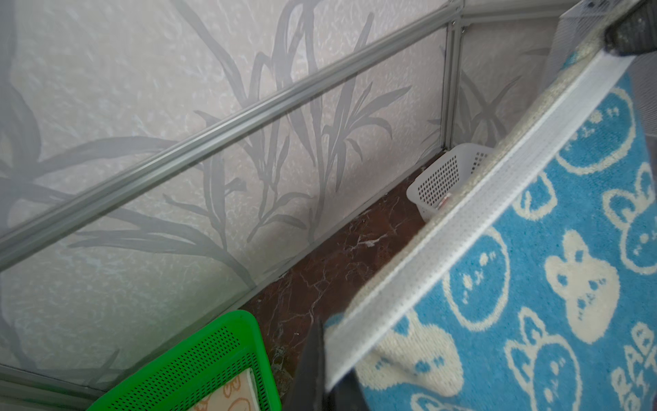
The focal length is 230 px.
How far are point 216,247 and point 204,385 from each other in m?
0.277

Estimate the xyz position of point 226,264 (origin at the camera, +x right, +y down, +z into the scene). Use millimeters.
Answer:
(-256, 143, 585)

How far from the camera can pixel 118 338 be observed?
0.508 meters

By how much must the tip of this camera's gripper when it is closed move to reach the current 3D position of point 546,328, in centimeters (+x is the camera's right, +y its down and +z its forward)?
(12.5, 1.5, 3.7)

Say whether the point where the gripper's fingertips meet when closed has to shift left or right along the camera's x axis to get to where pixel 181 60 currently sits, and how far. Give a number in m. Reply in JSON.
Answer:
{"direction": "left", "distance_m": 0.237}

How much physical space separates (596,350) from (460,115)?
0.789m

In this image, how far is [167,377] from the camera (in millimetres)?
475

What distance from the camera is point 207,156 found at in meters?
0.456

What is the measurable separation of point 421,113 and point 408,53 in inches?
7.50

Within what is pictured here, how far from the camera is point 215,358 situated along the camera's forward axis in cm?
50.8

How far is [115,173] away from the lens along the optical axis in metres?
0.386

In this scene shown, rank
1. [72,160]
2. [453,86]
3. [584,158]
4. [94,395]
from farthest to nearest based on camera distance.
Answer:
[453,86], [94,395], [72,160], [584,158]

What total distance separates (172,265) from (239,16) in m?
0.479

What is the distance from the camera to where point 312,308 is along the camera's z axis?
555 millimetres

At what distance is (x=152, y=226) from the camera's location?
0.453 m

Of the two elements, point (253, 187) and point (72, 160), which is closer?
point (72, 160)

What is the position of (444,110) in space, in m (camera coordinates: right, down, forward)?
(0.402, -0.303, 0.793)

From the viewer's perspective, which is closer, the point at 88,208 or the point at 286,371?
the point at 88,208

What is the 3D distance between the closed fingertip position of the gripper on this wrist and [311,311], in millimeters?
495

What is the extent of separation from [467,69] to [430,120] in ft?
0.531

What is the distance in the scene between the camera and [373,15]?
520 millimetres

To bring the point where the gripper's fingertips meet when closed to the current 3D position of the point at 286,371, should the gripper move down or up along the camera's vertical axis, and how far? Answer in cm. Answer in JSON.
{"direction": "down", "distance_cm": 27.3}

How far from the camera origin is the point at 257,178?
53.5cm

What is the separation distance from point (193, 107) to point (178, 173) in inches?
4.75

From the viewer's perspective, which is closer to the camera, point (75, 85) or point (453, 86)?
point (75, 85)

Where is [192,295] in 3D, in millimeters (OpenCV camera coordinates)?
(-332, 209, 567)

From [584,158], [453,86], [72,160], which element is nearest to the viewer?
[584,158]
